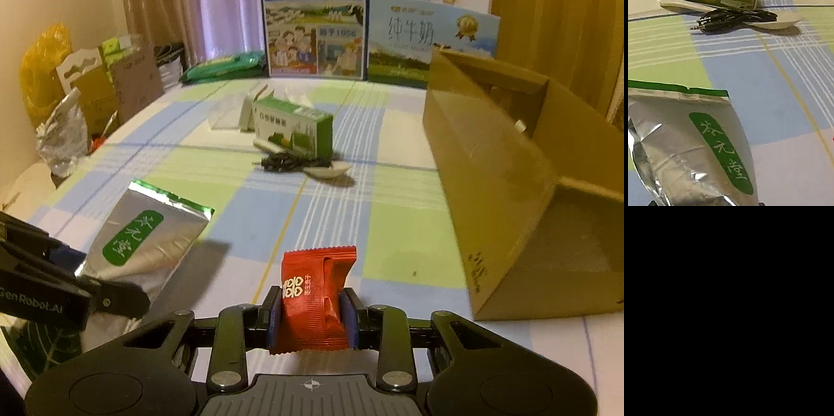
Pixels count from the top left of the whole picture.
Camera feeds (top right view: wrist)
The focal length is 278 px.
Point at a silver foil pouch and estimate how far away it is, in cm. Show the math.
Location: (688, 163)
Opposite edges: (644, 186), (754, 171)
Apparent size = √((754 - 644)² + (186 - 171)²) = 111 px
Physical size ≈ 5.7 cm
Depth = focal length · physical size / apparent size = 278 · 5.7 / 111 = 14.3 cm
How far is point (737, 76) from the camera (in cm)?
23.8
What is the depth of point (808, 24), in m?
0.29
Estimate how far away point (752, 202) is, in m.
0.13
